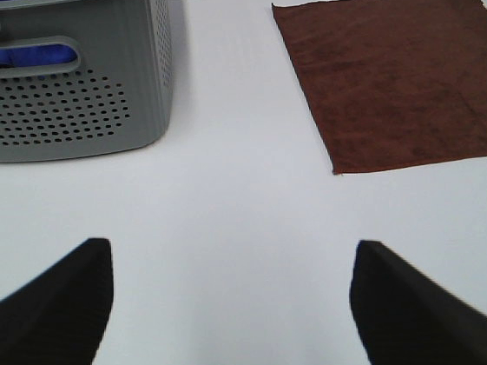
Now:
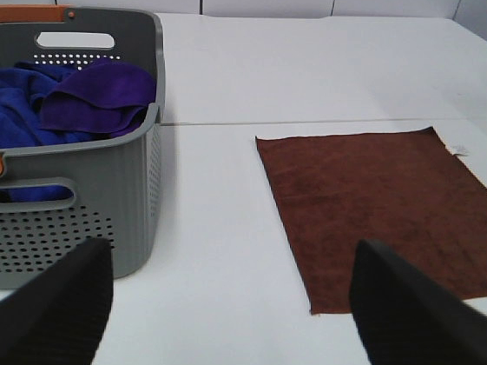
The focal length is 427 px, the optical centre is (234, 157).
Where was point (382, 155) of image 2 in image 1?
[412, 16]
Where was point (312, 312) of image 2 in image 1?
[335, 172]
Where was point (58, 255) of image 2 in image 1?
[73, 125]
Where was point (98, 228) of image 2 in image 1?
[110, 94]
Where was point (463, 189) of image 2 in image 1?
out of view
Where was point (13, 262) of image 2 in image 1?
[29, 134]
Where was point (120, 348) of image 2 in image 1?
[145, 212]
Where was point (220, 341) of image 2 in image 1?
[243, 203]
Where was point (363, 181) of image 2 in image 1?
[390, 44]
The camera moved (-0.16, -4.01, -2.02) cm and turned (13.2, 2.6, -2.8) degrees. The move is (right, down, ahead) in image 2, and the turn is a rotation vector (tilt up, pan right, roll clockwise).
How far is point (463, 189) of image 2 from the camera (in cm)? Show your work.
Same point in image 1: out of view, so can't triangulate
Depth by eye ≈ 64.9 cm
